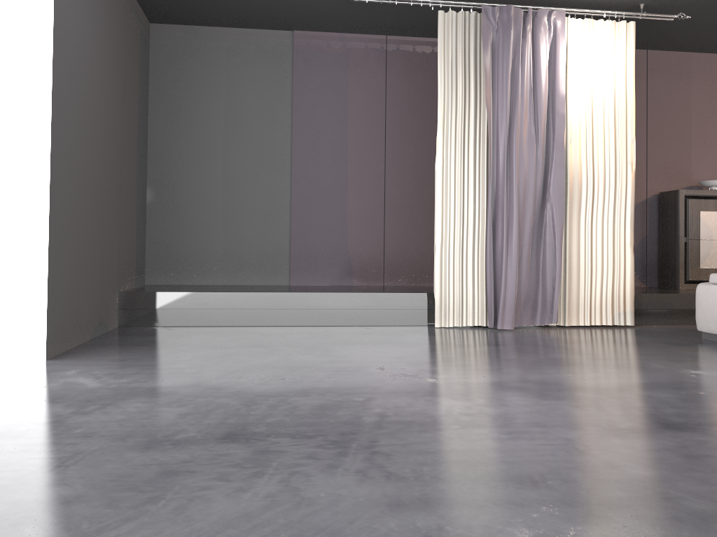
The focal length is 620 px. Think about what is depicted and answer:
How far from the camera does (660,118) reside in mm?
7048

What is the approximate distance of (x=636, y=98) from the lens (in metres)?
7.02

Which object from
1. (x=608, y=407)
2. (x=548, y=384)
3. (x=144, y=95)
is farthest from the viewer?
(x=144, y=95)

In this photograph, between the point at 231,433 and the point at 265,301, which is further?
the point at 265,301

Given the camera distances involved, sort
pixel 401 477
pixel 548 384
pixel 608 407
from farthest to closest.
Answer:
1. pixel 548 384
2. pixel 608 407
3. pixel 401 477

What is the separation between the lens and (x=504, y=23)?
547cm

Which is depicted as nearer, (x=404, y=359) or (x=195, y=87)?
(x=404, y=359)

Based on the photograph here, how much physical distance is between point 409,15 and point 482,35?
966 millimetres

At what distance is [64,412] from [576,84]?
499 centimetres

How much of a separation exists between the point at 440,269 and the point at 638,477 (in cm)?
367

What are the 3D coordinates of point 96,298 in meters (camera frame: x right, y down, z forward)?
(-1.98, 0.46, 4.68)

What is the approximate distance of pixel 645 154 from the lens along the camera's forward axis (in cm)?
702

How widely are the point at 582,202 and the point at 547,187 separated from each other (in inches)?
14.9

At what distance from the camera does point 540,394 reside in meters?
2.96

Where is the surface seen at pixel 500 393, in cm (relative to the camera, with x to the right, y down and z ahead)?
(68, 75, 298)

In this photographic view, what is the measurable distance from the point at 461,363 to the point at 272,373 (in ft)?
3.75

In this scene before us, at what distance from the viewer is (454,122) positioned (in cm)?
555

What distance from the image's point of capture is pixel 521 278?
5477 millimetres

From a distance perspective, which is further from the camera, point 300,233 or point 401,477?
point 300,233

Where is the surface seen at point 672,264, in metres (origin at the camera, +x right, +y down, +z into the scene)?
(3.41, 0.29, 6.74)

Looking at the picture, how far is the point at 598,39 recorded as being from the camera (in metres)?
5.75

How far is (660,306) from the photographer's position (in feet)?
19.5

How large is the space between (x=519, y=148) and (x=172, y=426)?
159 inches
